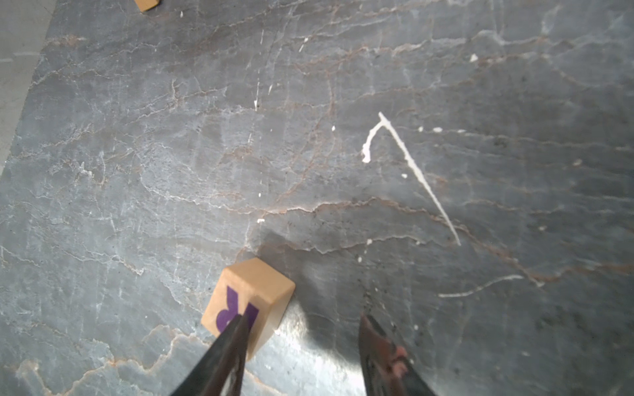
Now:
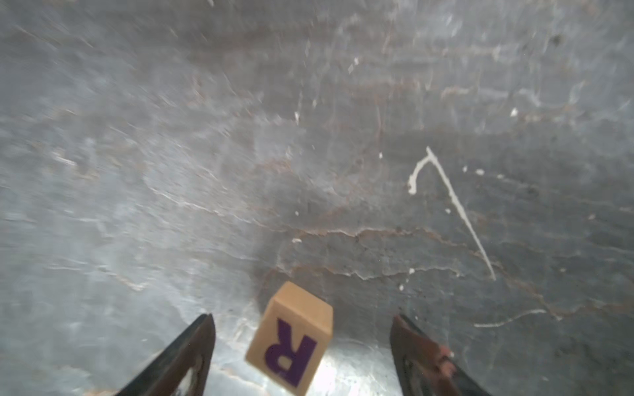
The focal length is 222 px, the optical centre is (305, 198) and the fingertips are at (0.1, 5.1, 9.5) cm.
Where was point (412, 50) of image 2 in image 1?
[360, 16]
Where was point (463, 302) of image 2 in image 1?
[425, 271]
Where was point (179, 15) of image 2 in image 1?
[159, 33]
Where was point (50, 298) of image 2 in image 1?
[81, 284]
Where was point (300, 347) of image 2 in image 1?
[245, 313]
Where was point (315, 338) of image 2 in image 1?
[257, 305]
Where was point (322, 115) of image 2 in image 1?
[277, 98]
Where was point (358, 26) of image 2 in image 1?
[306, 5]
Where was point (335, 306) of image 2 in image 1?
[298, 281]
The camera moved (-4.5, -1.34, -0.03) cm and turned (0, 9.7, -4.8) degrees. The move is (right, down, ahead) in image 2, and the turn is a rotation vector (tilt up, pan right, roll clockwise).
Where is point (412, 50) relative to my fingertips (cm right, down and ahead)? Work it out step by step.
Match in image 1: (360, 16)
Lens distortion: small
Corrected for the turn = (360, 16) rotated by (0, -9.7, 4.8) degrees = (336, 25)
Shift in x = 336 − 412 = -76 px
Pixels from centre = 336 − 305 = 31 px
Depth = (focal length × move right − pixels from centre × move ahead) / shift = (222 × (-4.5) − 31 × (-0.03)) / (-76) = (-999 − (-0.93)) / (-76) = -998.07 / (-76) = 13.1 cm
Right of the camera ≈ 6.4 cm
Down from the camera ≈ -8.1 cm
Offset = (right, down, depth) − fingertips = (6.4, -8.1, 13.1) − (0.1, 5.1, 9.5) = (6.3, -13.2, 3.6) cm
Between the fingers? no
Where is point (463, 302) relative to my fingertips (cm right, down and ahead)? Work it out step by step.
Match in image 1: (425, 271)
Lens distortion: small
Corrected for the turn = (425, 271) rotated by (0, -9.7, 4.8) degrees = (374, 274)
Shift in x = 374 − 463 = -89 px
Pixels from centre = 374 − 305 = 69 px
Depth = (focal length × move right − pixels from centre × move ahead) / shift = (222 × (-4.5) − 69 × (-0.03)) / (-89) = (-999 − (-2.07)) / (-89) = -996.93 / (-89) = 11.2 cm
Right of the camera ≈ 8.0 cm
Down from the camera ≈ 4.9 cm
Offset = (right, down, depth) − fingertips = (8.0, 4.9, 11.2) − (0.1, 5.1, 9.5) = (7.9, -0.2, 1.7) cm
Between the fingers? no
